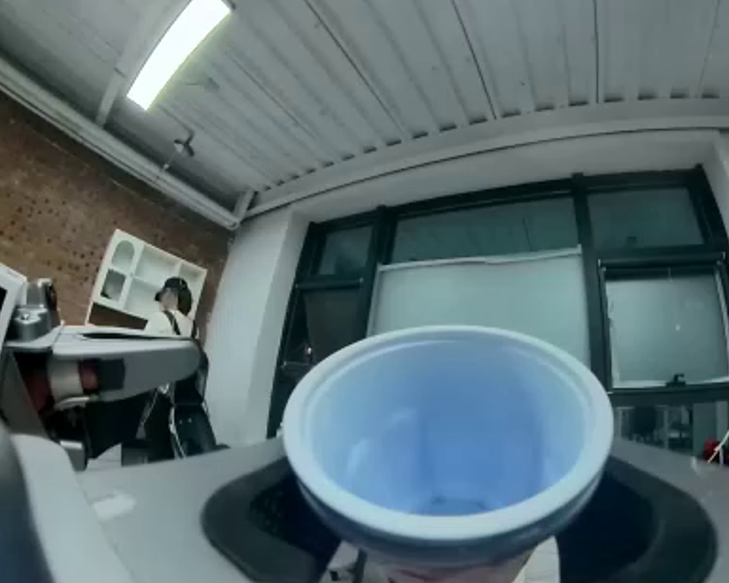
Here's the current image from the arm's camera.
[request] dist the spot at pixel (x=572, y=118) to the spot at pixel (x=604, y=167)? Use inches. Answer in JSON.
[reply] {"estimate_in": 16.7}
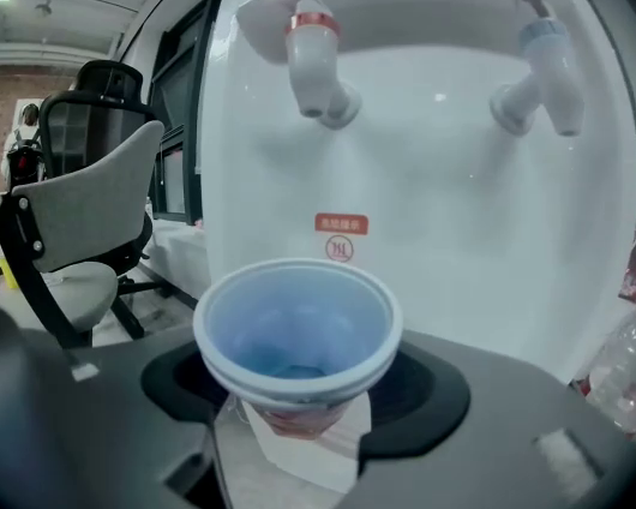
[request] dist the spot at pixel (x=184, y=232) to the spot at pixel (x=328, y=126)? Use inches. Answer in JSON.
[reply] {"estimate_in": 43.0}
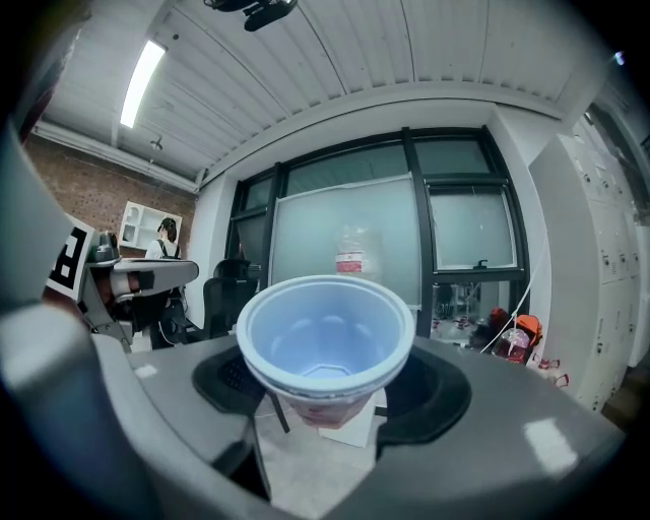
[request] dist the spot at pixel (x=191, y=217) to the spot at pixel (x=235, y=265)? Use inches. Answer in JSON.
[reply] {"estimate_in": 103.6}
